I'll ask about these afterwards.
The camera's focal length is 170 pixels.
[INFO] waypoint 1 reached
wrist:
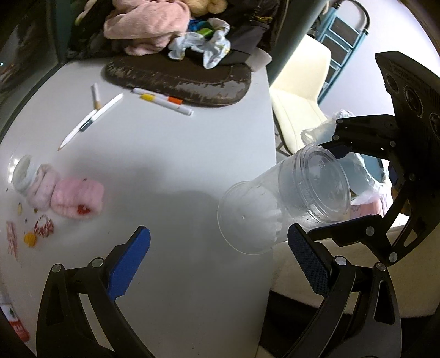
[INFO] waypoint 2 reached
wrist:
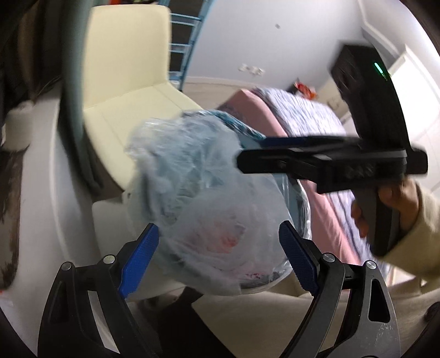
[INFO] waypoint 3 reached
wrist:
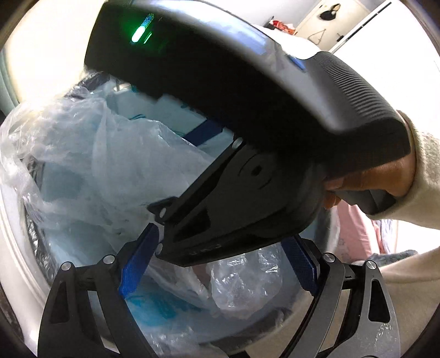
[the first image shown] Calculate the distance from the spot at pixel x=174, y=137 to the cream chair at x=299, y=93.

about 87.7cm

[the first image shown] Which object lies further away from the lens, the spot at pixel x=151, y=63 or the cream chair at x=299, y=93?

the cream chair at x=299, y=93

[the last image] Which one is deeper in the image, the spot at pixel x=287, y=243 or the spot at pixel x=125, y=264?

the spot at pixel x=287, y=243

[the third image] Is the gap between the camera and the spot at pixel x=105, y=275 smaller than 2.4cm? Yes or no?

no

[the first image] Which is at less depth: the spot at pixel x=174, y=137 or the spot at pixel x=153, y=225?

the spot at pixel x=153, y=225

